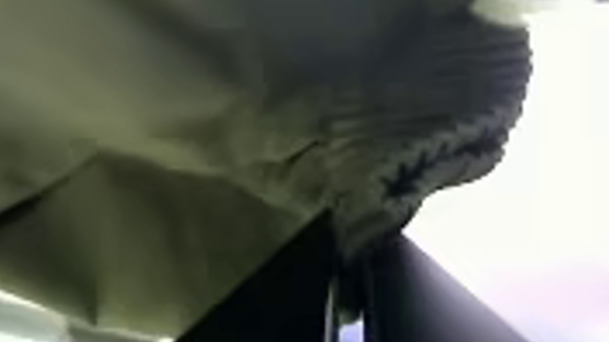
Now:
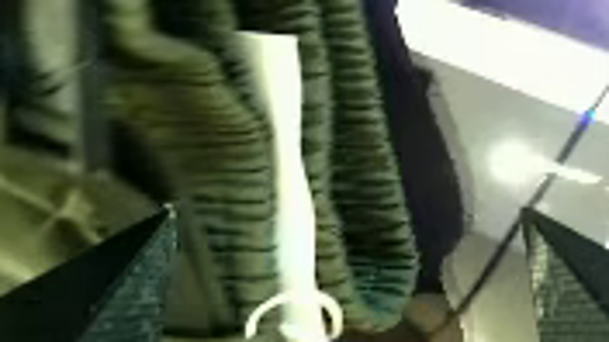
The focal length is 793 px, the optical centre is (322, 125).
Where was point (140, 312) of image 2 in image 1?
on the gripper
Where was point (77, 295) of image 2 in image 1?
on the gripper
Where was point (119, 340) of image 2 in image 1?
on the gripper
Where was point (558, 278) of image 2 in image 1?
on the gripper
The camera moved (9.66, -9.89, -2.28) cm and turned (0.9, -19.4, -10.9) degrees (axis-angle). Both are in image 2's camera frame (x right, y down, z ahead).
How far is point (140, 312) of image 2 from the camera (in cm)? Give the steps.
In image 1: it moves with the camera, so can't triangulate
Estimated depth ≈ 14.2 cm
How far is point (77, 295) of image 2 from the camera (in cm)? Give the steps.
In image 1: it moves with the camera, so can't triangulate
Estimated depth ≈ 12.1 cm
